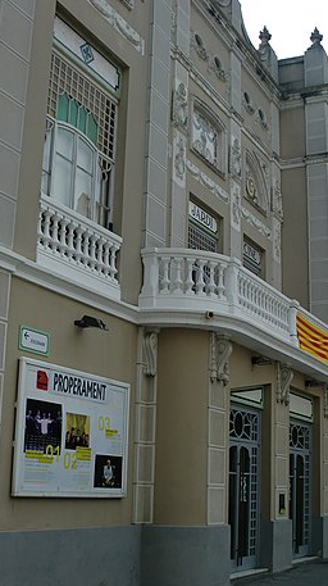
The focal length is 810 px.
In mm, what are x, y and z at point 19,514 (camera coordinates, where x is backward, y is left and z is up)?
(-9744, 1726, -2654)

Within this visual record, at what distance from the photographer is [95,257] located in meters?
11.9

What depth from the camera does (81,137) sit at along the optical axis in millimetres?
12245

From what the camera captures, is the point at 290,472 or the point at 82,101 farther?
the point at 290,472

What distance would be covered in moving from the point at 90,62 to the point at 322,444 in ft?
34.6

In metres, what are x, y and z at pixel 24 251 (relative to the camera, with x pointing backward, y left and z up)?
(-10.20, 1.74, 0.51)

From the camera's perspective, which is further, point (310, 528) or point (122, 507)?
point (310, 528)

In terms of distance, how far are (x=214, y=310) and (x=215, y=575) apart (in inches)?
157

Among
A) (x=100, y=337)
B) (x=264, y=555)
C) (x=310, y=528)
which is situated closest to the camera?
(x=100, y=337)

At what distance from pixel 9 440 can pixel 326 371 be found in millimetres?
9830

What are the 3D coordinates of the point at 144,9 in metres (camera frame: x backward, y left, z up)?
(-14.02, 0.34, 4.89)

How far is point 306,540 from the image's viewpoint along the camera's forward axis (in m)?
18.3

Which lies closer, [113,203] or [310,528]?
[113,203]

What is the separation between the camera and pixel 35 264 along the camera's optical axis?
10221 millimetres

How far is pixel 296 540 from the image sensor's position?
1781cm

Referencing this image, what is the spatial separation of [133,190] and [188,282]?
5.82ft

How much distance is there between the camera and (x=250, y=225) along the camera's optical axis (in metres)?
18.9

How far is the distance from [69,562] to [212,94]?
10.5 metres

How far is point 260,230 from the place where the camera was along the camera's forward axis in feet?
64.3

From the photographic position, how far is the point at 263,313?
47.3ft

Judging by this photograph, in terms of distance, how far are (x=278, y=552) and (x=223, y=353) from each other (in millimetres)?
4808

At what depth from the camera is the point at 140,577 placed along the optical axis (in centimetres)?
1202

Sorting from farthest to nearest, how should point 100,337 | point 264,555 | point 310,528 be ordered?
point 310,528
point 264,555
point 100,337
